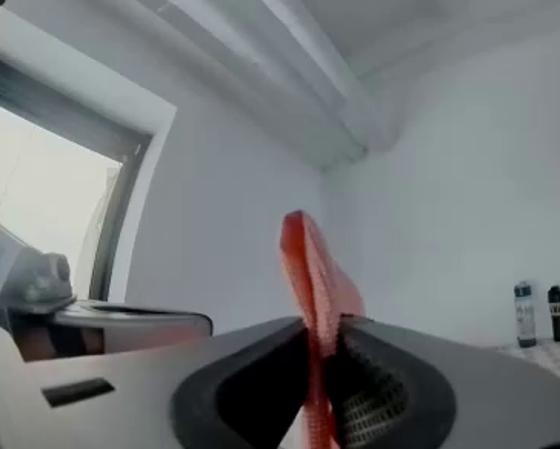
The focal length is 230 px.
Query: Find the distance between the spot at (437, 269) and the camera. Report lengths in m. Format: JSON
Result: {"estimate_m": 0.983}
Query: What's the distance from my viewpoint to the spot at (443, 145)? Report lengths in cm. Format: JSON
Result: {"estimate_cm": 107.1}
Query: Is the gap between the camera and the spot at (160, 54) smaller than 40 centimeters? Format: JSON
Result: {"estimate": false}
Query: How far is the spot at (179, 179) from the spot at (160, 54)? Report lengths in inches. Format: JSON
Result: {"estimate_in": 22.4}
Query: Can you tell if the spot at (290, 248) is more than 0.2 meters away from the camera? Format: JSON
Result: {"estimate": false}
